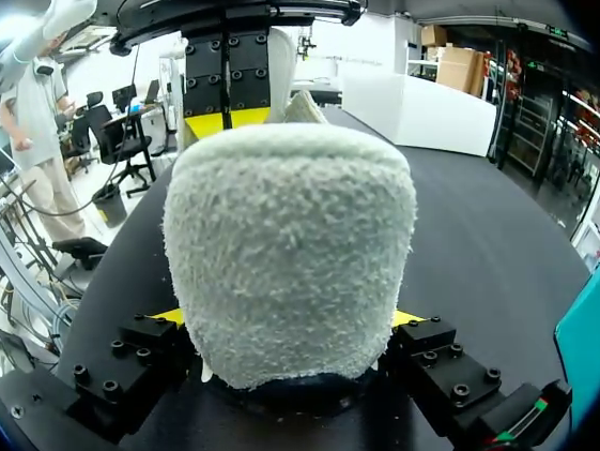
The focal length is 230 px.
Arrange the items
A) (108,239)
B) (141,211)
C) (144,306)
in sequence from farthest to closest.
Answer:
(108,239) → (141,211) → (144,306)

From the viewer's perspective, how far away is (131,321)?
6.3 cm

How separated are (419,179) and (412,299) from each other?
8.07 inches

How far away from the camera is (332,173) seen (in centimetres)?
4.5

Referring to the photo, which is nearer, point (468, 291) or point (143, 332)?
point (143, 332)

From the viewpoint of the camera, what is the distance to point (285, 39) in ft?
0.306

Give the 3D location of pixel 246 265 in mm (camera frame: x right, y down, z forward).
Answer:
(-12, 9, 48)

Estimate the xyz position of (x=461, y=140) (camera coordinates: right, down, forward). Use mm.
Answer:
(370, -191, 392)

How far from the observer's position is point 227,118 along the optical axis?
10.4cm

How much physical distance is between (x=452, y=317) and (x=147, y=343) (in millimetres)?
172

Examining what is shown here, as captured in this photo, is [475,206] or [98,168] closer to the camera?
[475,206]

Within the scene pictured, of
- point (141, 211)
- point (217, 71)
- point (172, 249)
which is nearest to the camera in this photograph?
point (172, 249)

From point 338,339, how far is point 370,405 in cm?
7.0

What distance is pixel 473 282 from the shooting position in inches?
5.60

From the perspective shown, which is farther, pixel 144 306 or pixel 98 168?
pixel 98 168

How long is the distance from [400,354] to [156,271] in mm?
170

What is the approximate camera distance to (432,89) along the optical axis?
0.318 m

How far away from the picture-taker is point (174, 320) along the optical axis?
0.075m

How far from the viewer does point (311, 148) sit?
45mm

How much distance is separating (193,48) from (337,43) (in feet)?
14.482

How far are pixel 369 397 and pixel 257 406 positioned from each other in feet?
0.208

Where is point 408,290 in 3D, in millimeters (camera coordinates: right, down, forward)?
(76, 45, 141)

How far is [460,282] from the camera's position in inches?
5.64
